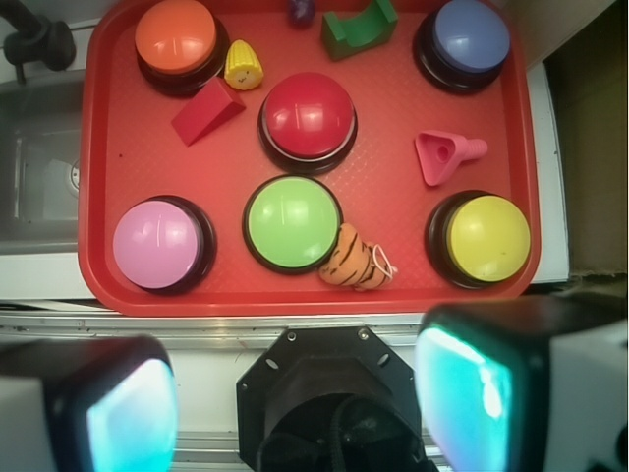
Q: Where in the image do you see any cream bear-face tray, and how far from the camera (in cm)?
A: No cream bear-face tray in view.
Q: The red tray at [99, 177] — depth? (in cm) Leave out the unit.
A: 29.0
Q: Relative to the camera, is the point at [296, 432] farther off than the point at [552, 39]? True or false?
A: False.
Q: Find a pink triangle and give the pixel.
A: [438, 157]
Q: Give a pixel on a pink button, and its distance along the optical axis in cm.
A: [158, 245], 25.8 cm
